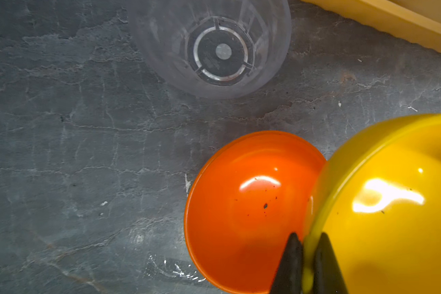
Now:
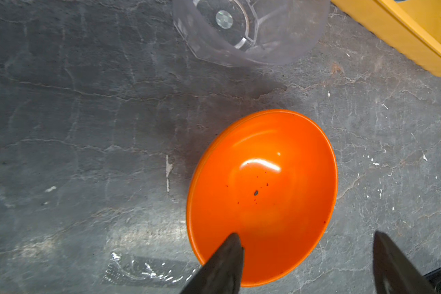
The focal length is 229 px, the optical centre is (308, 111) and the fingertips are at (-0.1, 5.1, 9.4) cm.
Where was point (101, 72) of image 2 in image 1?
[131, 111]
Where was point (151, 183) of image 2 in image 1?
[174, 198]
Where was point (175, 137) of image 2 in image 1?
[191, 158]
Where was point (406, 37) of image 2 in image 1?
[421, 32]
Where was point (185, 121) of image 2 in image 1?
[198, 144]
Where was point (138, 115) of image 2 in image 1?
[161, 143]
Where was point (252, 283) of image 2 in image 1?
[251, 292]
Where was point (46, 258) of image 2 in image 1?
[105, 254]
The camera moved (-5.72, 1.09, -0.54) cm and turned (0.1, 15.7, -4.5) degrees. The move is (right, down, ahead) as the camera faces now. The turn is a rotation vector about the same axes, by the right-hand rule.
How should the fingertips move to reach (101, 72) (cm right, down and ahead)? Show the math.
In image 1: (131, 111)
Lens distortion: small
Corrected for the turn = (131, 111) rotated by (-0.1, -15.7, 4.5) degrees = (1, 90)
Shift in x = 1 - 101 = -100 px
Pixels from centre = 1 - 308 = -307 px
Depth = (focal length · move right - pixels from centre · move ahead) / shift = (229 · (-5.72) - (-307) · (-0.54)) / (-100) = (-1309.88 - 165.78) / (-100) = -1475.66 / (-100) = 14.8 cm
Right of the camera = (x - centre x) · depth / focal length = (101 - 308) · 14.8 / 229 = -13.4 cm
Down from the camera = (y - centre y) · depth / focal length = (72 - 111) · 14.8 / 229 = -2.5 cm
From the fingertips = (right, down, depth) - fingertips = (-13.4, -2.5, 14.8) - (-0.1, 5.1, 9.4) = (-13.3, -7.6, 5.4) cm
Would closing now pinch that exact spot? no
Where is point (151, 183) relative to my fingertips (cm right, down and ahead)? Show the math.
In image 1: (174, 198)
Lens distortion: small
Corrected for the turn = (174, 198) rotated by (-0.1, -15.7, 4.5) degrees = (61, 204)
Shift in x = 61 - 151 = -90 px
Pixels from centre = 61 - 308 = -247 px
Depth = (focal length · move right - pixels from centre · move ahead) / shift = (229 · (-5.72) - (-247) · (-0.54)) / (-90) = (-1309.88 - 133.38) / (-90) = -1443.26 / (-90) = 16.0 cm
Right of the camera ≈ -11.0 cm
Down from the camera ≈ 4.7 cm
From the fingertips = (right, down, depth) - fingertips = (-11.0, 4.7, 16.0) - (-0.1, 5.1, 9.4) = (-10.9, -0.4, 6.6) cm
Would closing now pinch that exact spot? no
